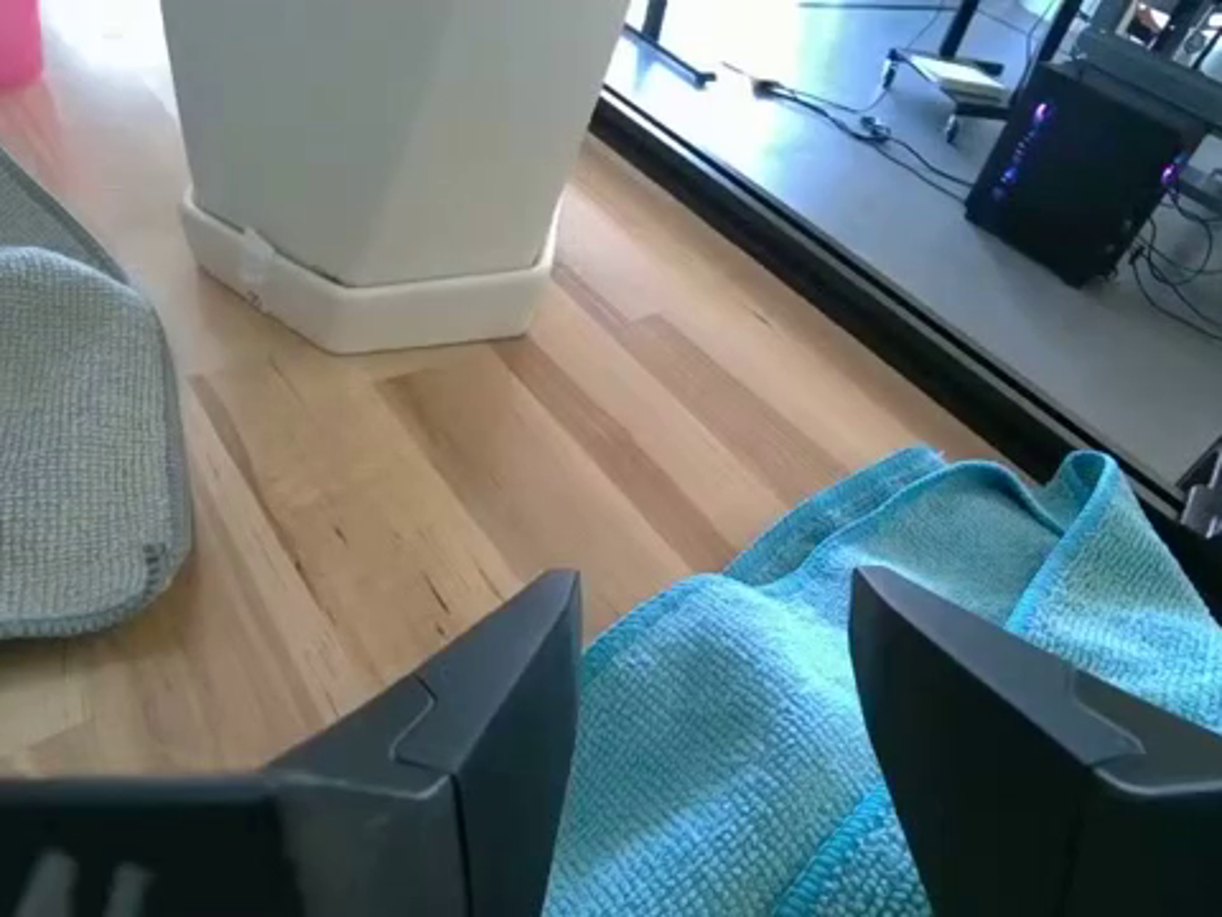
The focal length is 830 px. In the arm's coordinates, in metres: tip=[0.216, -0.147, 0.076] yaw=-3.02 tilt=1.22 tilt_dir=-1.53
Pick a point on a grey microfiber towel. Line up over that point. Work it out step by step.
Grey microfiber towel: at (1, 447)
Going straight down, the gripper lands at: (609, 853)
Error right in the image ~ -0.151 m
Error up in the image ~ 0.080 m
Image right, in the arm's axes = (cos(yaw), sin(yaw)) = (cos(-3.02), sin(-3.02)) = (-0.993, -0.121)
Image up, in the arm's axes = (-sin(yaw), cos(yaw)) = (0.121, -0.993)
Move = error right * image right + error up * image up = -0.151 * (-0.993, -0.121) + 0.080 * (0.121, -0.993) = (0.160, -0.061) m
Goal = tip + move = (0.216, -0.147) + (0.160, -0.061) = (0.376, -0.208) m
Length of the move = sqrt(0.160**2 + (-0.061)**2) = 0.171 m
Lined up already (within 0.02 m)? 0.171 >= 0.02, so no
